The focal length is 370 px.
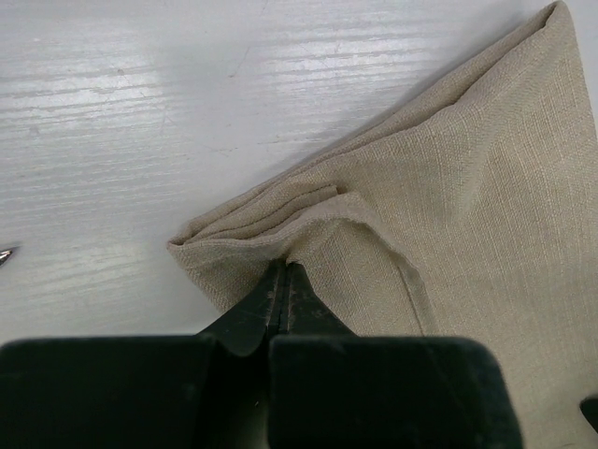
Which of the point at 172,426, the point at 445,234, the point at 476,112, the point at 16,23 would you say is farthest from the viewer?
the point at 445,234

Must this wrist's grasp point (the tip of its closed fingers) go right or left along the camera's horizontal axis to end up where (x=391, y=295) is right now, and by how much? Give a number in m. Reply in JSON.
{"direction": "right", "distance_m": 0.048}

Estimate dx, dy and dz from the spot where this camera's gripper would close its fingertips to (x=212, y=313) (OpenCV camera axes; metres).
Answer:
(-0.032, 0.020, 0.008)

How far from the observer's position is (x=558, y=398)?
0.732ft

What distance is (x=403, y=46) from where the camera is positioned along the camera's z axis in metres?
0.136

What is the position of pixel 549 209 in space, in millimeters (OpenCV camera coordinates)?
(119, -10, 173)

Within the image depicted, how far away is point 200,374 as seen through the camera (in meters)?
0.035

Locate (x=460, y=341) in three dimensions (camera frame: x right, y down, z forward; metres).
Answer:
(0.015, 0.010, 0.034)

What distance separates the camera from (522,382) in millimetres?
213

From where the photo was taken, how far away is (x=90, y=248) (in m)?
0.136

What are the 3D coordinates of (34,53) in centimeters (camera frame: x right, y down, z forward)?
(-8.3, -5.5, 11.2)

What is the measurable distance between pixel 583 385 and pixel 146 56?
0.939 feet

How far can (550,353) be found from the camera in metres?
0.208

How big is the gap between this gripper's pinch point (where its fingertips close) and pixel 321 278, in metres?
0.016

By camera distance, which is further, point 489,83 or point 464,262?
point 464,262

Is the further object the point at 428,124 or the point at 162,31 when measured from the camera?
the point at 428,124

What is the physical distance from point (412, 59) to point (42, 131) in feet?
0.439

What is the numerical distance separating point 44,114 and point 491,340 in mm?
223

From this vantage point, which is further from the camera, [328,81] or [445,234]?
[445,234]

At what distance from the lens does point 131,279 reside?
0.472 ft

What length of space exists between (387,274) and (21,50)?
0.510 ft

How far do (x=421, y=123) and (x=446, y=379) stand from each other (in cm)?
12.6

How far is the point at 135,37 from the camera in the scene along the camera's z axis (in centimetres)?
11.7

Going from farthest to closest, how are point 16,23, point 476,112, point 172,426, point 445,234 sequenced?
point 445,234
point 476,112
point 16,23
point 172,426

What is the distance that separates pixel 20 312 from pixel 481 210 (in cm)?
19.6

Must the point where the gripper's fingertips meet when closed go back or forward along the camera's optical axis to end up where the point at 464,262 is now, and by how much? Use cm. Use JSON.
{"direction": "forward", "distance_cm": 2.4}

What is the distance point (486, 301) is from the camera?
184mm
